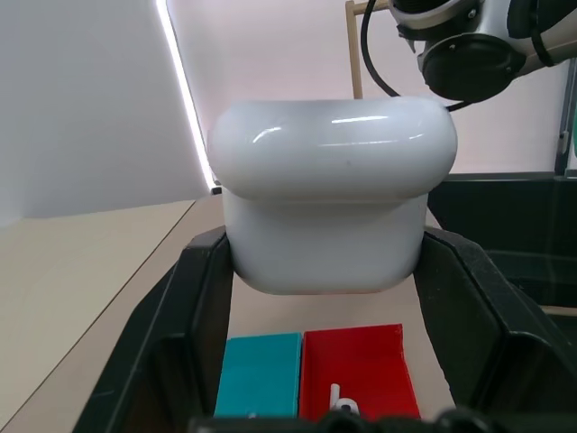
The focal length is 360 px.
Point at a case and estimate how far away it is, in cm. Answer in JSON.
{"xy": [332, 194], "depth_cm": 7.4}
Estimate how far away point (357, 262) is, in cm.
8.9
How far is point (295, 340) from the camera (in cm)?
25.9
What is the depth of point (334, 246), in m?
0.087
